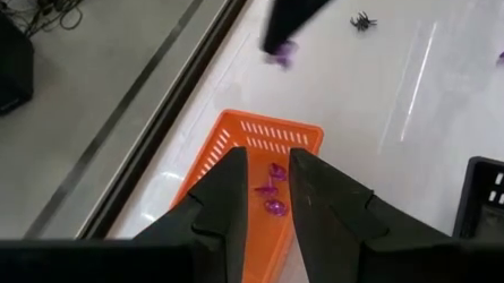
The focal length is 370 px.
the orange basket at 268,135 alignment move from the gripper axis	24 mm right; 108 mm down.
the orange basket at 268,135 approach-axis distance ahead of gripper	247 mm.
